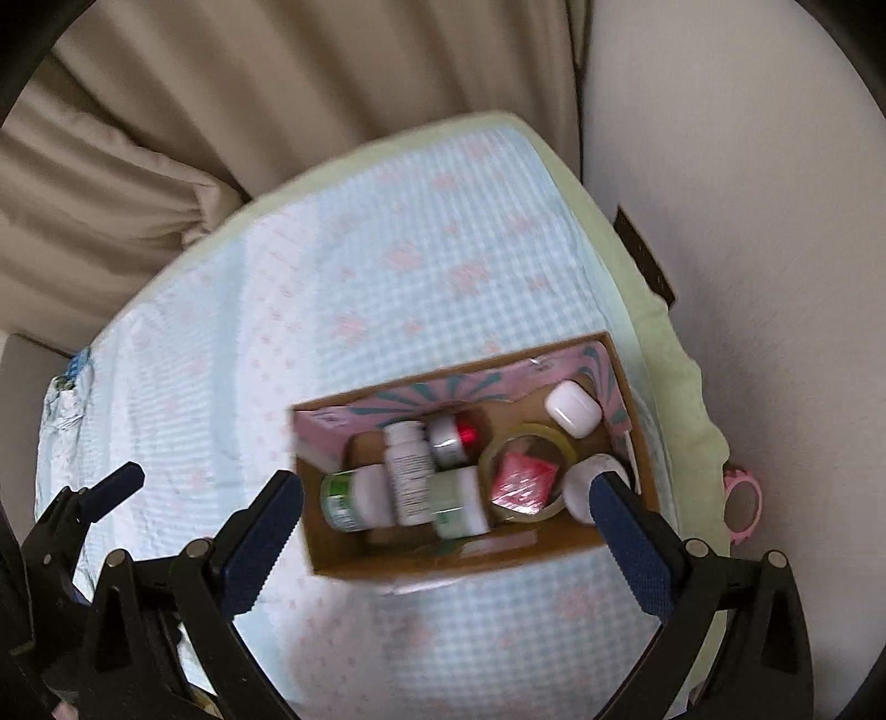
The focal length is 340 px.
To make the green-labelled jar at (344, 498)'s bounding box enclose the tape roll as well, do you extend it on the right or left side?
right

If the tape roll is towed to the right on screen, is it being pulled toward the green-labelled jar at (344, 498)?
no

